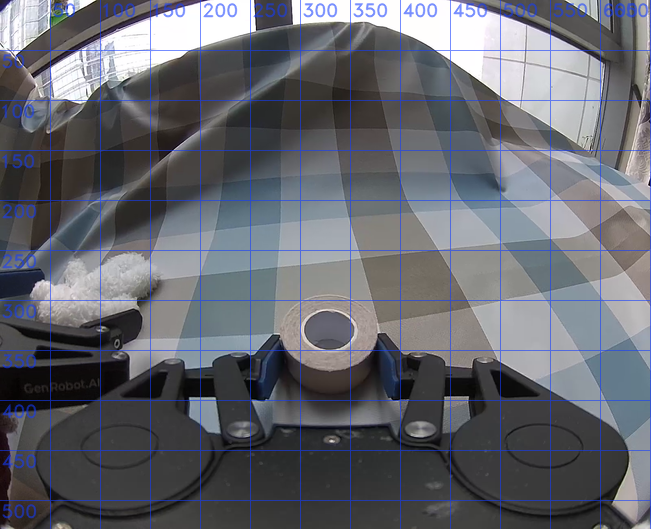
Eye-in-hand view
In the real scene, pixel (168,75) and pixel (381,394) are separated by 44.3 cm, point to point.
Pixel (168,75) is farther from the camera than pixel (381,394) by 16.9 cm.
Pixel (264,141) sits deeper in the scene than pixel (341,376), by 17.3 cm.
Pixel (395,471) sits 4.8 cm from the camera.
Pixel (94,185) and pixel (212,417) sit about 39.5 cm from each other.
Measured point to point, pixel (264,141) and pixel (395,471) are 32.0 cm apart.
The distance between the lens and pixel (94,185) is 32.6 cm.
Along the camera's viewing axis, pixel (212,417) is 13.0 cm out.
